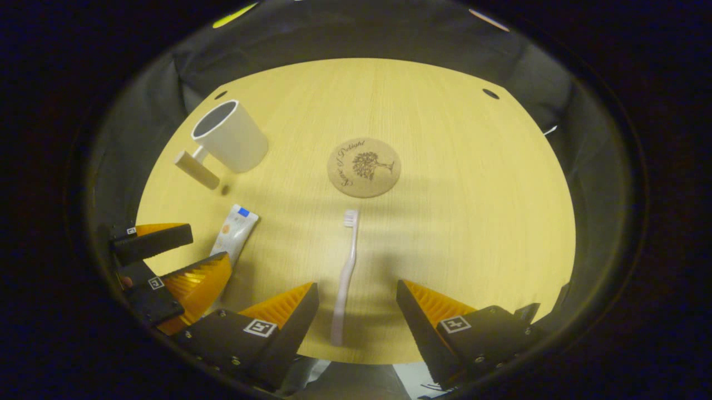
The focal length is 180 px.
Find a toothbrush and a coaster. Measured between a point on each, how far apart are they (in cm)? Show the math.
Toothbrush: at (352, 214), depth ≈ 20.3 cm
Coaster: at (364, 161), depth ≈ 22.2 cm
Gap across the image ≈ 7.7 cm
Depth gap = 22.2 − 20.3 = 1.9 cm
Total distance = √(gap across the image² + depth gap²) = √(7.7² + 1.9²) = 7.9 cm
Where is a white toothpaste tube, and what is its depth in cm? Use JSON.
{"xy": [241, 220], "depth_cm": 18.7}
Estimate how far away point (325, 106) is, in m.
0.280
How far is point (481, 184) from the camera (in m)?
0.207
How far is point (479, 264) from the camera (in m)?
0.171
